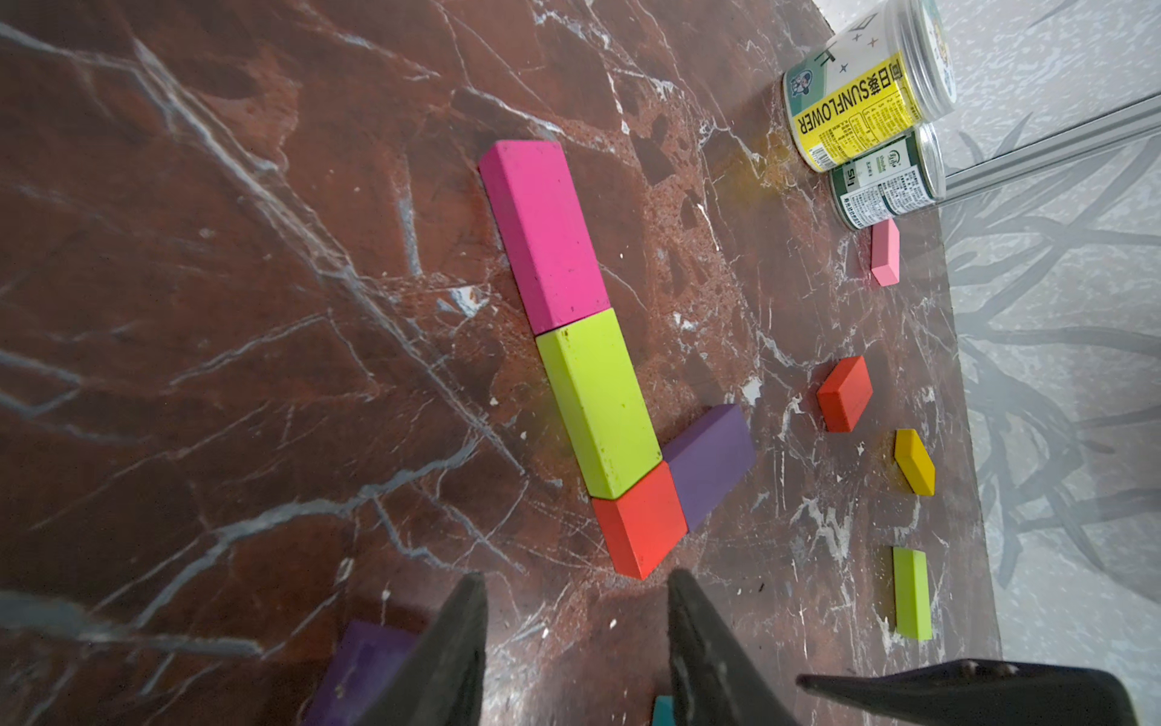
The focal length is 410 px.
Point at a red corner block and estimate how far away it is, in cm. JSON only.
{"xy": [643, 520], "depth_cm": 14.9}
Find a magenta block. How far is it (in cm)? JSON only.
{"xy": [526, 175], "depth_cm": 13.7}
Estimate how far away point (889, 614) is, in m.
0.312
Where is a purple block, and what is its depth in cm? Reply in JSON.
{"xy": [711, 457], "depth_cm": 17.9}
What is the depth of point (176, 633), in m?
0.085
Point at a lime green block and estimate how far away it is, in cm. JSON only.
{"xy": [582, 349], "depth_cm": 14.2}
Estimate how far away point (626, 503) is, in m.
0.145
